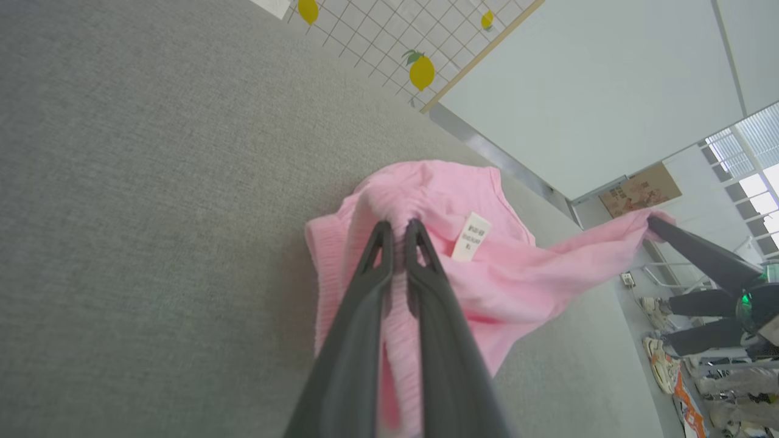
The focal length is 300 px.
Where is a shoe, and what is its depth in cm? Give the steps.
Pixel: (666, 365)
Opposite edges: (656, 339), (674, 390)
Size in the image = √((674 − 656)² + (390 − 339)²) = 54 px
Real size ≈ 29.1 cm
Depth = focal length × real size / size in the image = 300 × 29.1 / 54 = 161.7 cm
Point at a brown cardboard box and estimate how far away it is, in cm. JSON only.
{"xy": [650, 187], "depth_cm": 233.3}
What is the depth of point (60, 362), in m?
0.10
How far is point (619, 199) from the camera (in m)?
2.49
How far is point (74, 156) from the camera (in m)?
0.13
